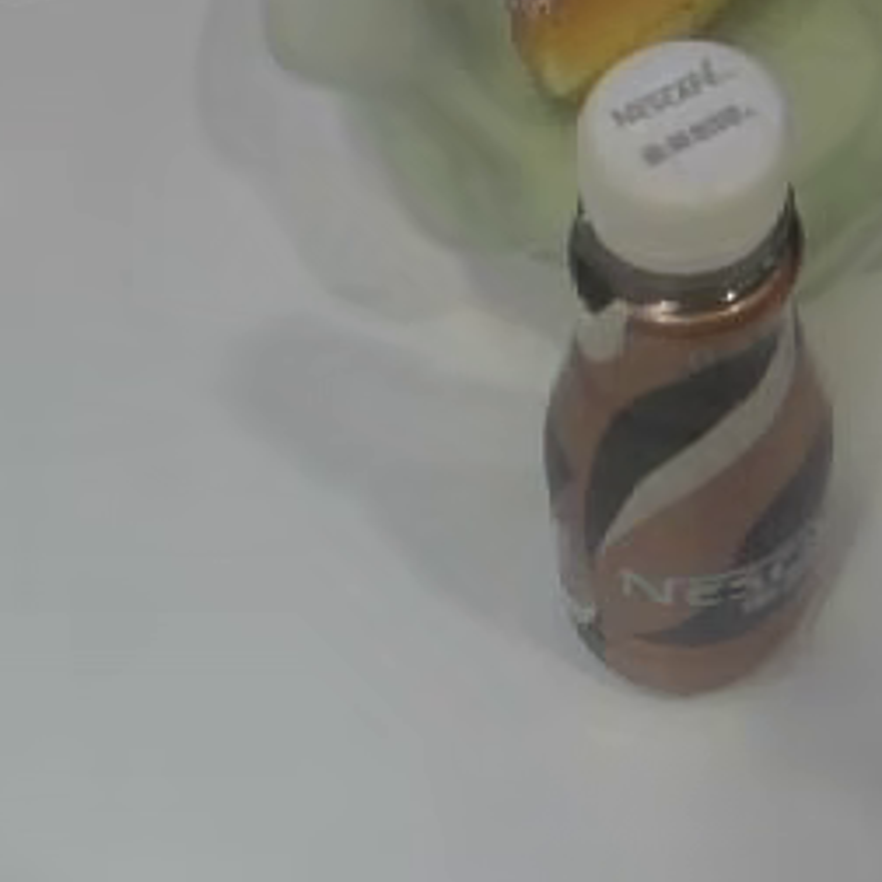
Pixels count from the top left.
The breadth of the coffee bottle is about 43 millimetres.
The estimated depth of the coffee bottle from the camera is 295 millimetres.
